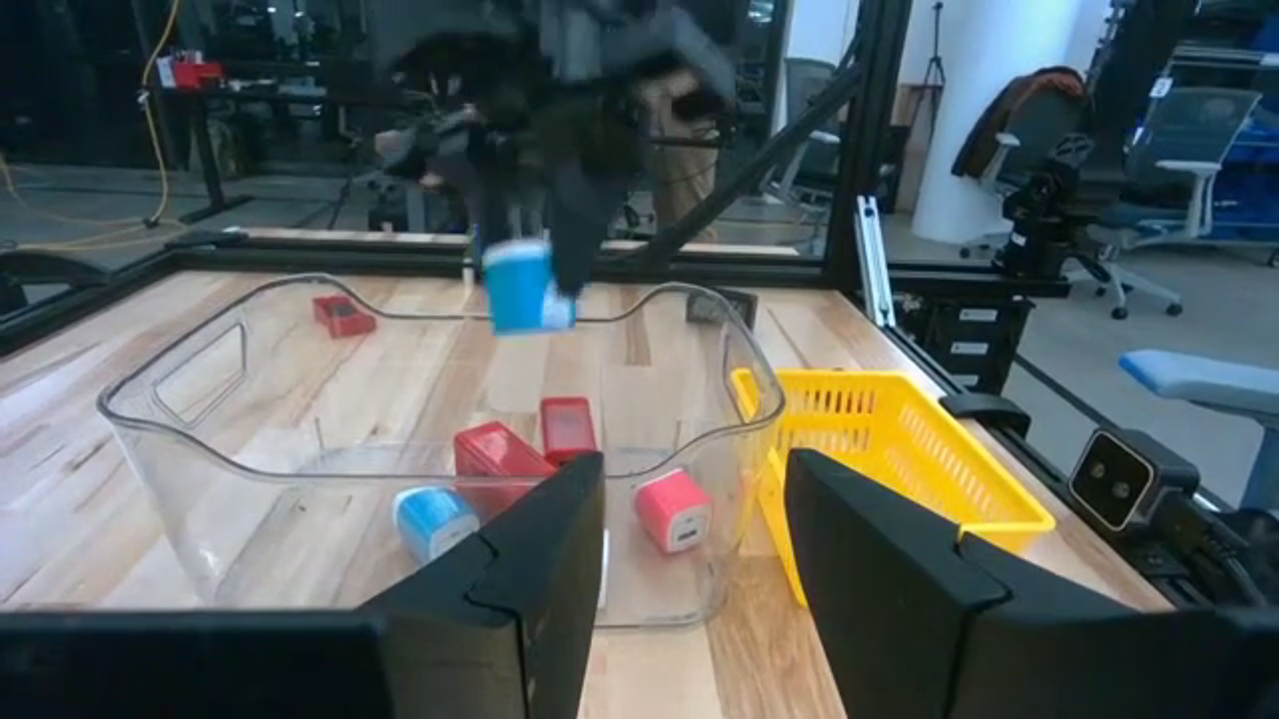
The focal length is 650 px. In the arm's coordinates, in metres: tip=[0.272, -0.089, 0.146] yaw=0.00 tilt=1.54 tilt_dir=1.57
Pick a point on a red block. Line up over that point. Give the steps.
Red block: pixel (566, 410)
Spot straight below the gripper: below the image
Offset right in the image ≈ -0.046 m
Offset up in the image ≈ 0.236 m
Image right, in the arm's axes = (cos(yaw), sin(yaw)) = (cos(0.00), sin(0.00)) = (1.000, 0.000)
Image up, in the arm's axes = (-sin(yaw), cos(yaw)) = (0.000, 1.000)
Move = offset right · image right + offset up · image up = -0.046 · (1.000, 0.000) + 0.236 · (0.000, 1.000) = (-0.046, 0.236) m
Goal = tip + move = (0.272, -0.089) + (-0.046, 0.236) = (0.226, 0.147) m
Length of the move = √((-0.046)² + 0.236²) = 0.240 m
Lined up before the move (within 0.02 m)? 0.240 ≥ 0.02, so no
